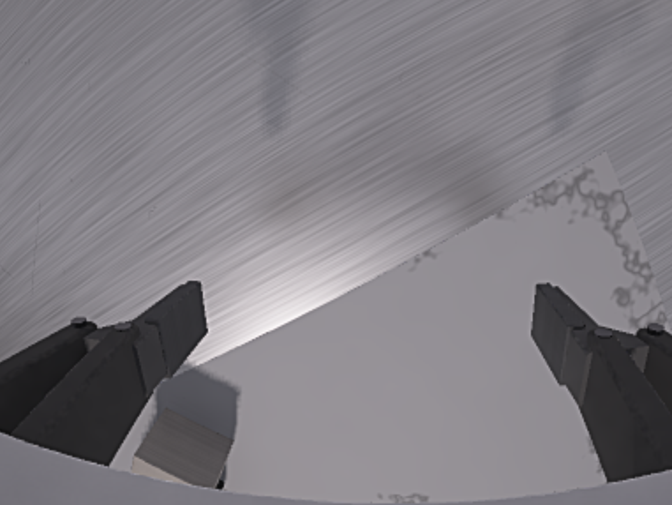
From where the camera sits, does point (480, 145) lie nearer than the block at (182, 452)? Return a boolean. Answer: True
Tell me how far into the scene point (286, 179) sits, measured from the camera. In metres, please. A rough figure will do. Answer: 0.20 m
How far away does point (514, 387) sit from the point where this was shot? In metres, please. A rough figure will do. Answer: 0.22 m
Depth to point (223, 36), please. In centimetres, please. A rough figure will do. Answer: 18 cm
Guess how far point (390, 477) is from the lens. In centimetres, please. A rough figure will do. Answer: 25 cm
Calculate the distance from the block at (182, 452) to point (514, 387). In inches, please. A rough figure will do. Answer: 7 in
